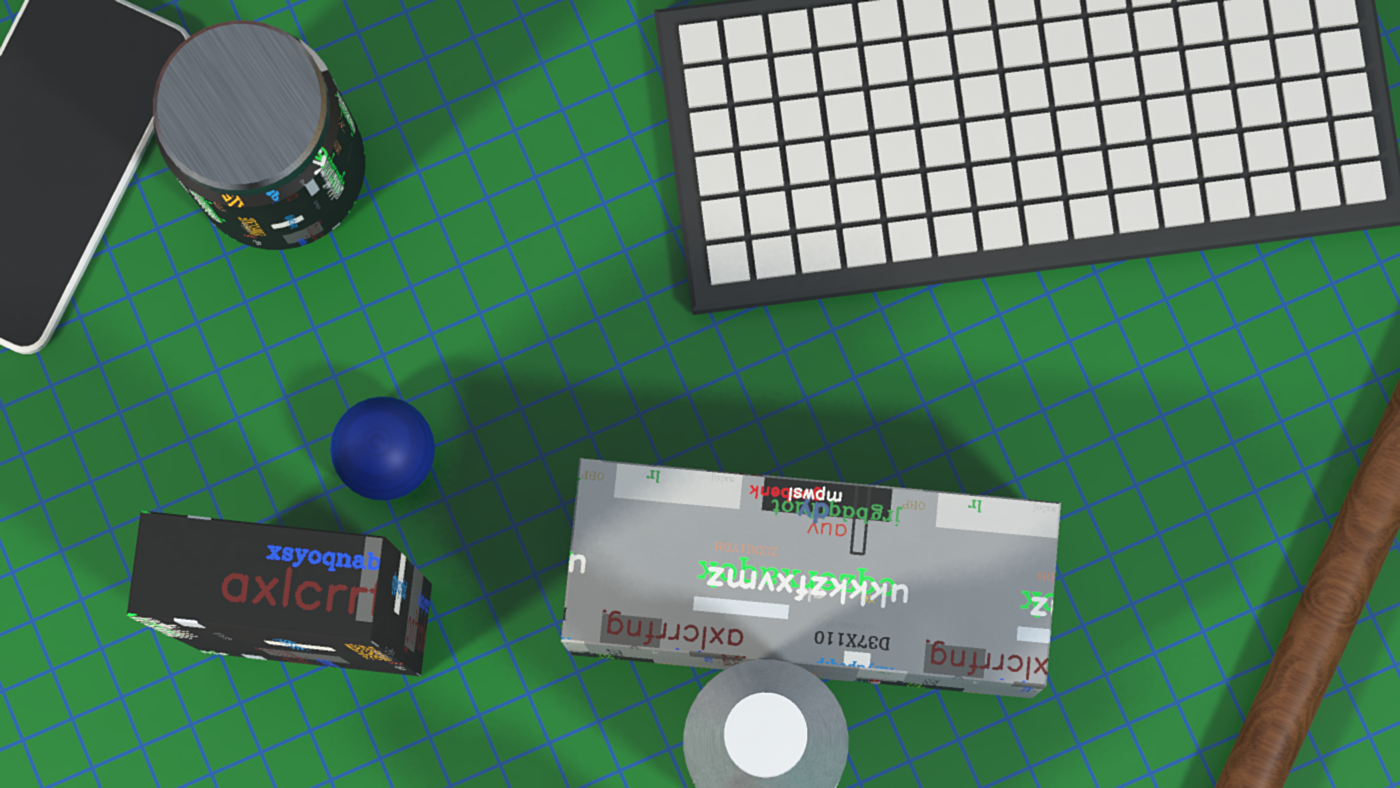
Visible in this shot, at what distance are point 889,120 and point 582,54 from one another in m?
0.135

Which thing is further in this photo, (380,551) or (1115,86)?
(1115,86)

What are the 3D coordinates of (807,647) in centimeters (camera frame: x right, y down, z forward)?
(4.2, 9.9, 135.8)

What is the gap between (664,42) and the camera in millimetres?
1458

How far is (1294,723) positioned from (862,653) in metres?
0.184

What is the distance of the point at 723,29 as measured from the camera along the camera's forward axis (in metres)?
1.458

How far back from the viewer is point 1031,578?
4.464 feet

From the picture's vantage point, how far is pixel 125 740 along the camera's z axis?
1.432 meters

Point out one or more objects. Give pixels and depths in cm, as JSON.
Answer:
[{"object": "bottle", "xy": [765, 729], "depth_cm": 125.2}, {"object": "keyboard", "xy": [1012, 136], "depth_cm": 144.9}]

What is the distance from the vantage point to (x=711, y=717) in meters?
1.289

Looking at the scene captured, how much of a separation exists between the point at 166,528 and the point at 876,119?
14.35 inches

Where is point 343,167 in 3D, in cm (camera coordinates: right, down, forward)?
(-14.5, -9.2, 140.6)

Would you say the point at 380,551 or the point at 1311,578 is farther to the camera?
the point at 1311,578

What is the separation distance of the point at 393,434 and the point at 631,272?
12.7 cm

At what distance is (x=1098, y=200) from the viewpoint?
1441mm

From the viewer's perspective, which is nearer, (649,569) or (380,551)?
(380,551)

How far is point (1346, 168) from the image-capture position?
1441mm

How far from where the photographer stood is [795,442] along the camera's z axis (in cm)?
144.5
